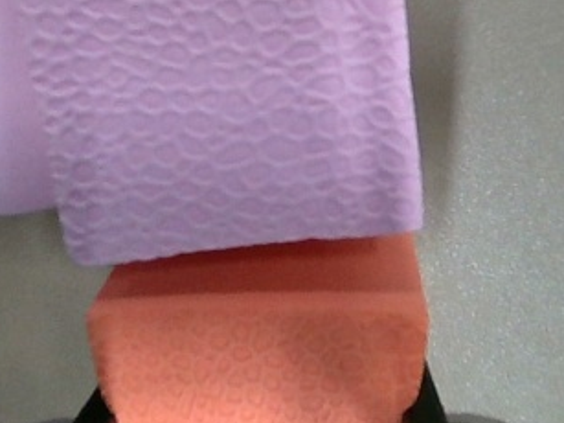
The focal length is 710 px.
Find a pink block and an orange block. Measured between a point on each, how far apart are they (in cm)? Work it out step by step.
Pink block: pixel (217, 32), depth ≈ 10.8 cm
Orange block: pixel (259, 368), depth ≈ 11.9 cm
Difference across the image ≈ 5.6 cm
Depth difference = 11.9 - 10.8 = 1.1 cm
Distance = √(difference across the image² + depth difference²) = √(5.6² + 1.1²) = 5.7 cm
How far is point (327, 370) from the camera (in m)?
0.12
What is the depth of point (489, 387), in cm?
19.0
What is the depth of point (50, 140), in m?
0.11
